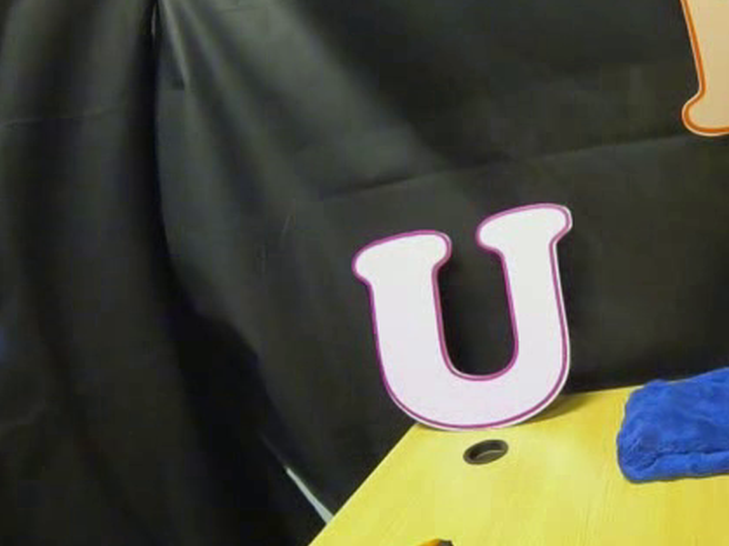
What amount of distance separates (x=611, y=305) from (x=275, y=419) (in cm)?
50.8

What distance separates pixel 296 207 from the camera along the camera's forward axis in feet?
2.379

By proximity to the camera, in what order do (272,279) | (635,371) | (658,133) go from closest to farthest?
(658,133), (635,371), (272,279)

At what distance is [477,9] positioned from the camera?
1.857 feet

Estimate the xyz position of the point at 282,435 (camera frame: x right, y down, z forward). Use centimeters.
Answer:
(-13.7, 26.2, 80.0)

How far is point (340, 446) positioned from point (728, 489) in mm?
554

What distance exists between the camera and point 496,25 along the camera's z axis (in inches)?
22.10

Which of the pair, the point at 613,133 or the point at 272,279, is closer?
the point at 613,133

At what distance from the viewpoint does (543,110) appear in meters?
0.570

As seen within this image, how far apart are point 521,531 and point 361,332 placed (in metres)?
0.387

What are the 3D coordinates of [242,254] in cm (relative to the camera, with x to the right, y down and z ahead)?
(-16.7, -2.8, 74.0)

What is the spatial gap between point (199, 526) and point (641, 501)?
1.962 feet

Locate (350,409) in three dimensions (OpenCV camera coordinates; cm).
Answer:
(-2.9, 21.7, 78.8)

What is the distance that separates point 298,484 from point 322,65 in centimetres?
67.4

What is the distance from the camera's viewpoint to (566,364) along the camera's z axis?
60.5 centimetres

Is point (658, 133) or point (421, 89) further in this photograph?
point (421, 89)

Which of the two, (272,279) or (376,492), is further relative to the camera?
(272,279)

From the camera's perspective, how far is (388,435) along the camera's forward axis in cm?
77.7

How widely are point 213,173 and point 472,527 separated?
569 millimetres

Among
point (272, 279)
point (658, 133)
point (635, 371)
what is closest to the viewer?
point (658, 133)

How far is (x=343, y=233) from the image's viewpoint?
719 millimetres

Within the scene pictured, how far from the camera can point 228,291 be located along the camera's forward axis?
2.444 ft

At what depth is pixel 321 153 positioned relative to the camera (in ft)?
2.300
